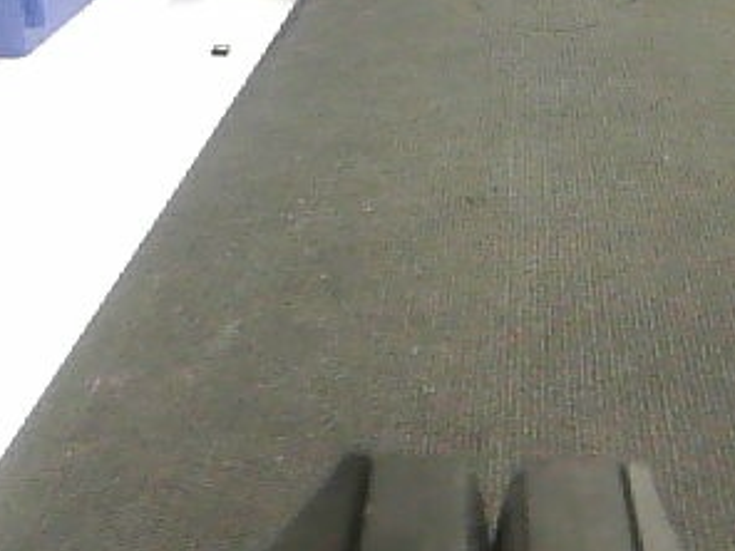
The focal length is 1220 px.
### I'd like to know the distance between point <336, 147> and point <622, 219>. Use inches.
around 6.2 in

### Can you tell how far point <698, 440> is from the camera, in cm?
around 34.0 cm

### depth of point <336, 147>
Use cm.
around 58.3 cm

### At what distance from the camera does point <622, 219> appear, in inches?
around 19.0 in

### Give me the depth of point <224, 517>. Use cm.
around 32.7 cm

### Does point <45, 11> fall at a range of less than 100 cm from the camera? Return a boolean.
true

